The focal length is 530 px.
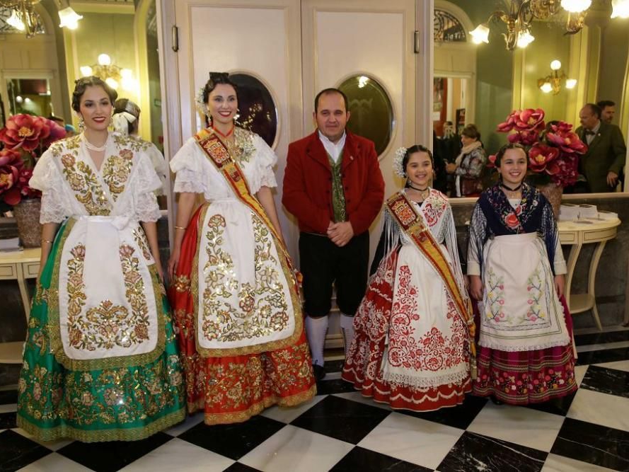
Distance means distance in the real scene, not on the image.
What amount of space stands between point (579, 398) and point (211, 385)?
176 cm

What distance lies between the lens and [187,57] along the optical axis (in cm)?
293

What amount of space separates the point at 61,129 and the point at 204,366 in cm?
145

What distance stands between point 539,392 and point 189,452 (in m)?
1.54

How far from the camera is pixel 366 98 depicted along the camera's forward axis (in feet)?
10.6

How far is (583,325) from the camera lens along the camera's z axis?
144 inches

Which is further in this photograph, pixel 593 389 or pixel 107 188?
pixel 593 389

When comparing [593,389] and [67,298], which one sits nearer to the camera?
[67,298]

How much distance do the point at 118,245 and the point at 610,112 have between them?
3.29 metres

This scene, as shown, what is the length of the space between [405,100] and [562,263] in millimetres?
1382

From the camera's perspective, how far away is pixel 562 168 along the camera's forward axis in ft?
10.6

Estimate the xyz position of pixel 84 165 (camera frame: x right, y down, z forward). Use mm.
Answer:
(-937, -288, 2172)

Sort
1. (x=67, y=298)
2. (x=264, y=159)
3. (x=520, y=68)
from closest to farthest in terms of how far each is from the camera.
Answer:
(x=67, y=298), (x=264, y=159), (x=520, y=68)

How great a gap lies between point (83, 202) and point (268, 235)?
2.54ft

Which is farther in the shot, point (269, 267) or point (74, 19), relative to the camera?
point (74, 19)

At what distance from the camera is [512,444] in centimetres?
218

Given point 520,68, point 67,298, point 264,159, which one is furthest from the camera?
point 520,68

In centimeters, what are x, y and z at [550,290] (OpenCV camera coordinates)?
(105, 24, 238)

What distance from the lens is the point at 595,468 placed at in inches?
79.0

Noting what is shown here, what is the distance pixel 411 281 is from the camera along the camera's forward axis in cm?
236

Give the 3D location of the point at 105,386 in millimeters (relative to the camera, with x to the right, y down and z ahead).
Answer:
(-835, 601, 2126)

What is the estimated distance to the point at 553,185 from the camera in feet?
10.8

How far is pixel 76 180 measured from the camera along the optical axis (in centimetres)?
216
